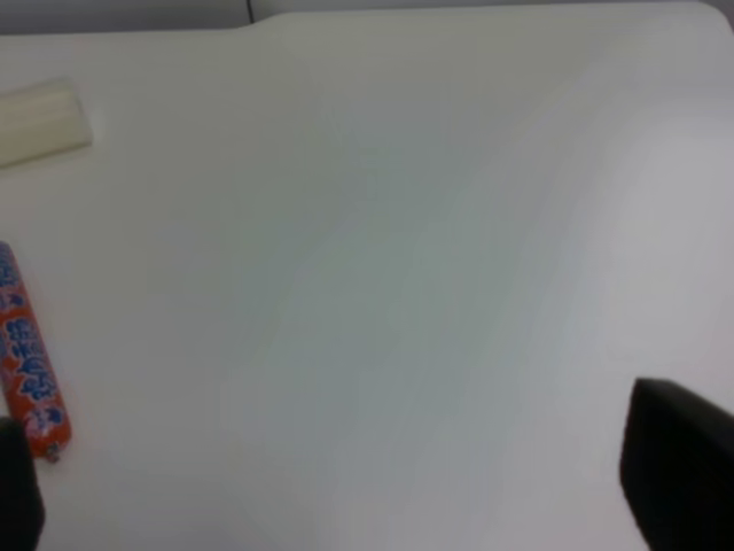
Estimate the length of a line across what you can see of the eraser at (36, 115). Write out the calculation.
Physical size ≈ 4.6 cm
Opposite edges: (30, 88), (46, 153)
Size in the image = √((46 - 30)² + (153 - 88)²) = 67 px
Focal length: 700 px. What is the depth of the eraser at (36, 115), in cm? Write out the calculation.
Distance = focal length · physical size / size in the image = 700 · 4.6 / 67 = 48.1 cm
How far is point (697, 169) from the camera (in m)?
0.501
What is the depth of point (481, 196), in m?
0.490
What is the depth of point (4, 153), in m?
0.497
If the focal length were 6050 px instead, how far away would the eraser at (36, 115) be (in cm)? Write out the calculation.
Distance = focal length · physical size / size in the image = 6050 · 4.6 / 67 = 415.4 cm
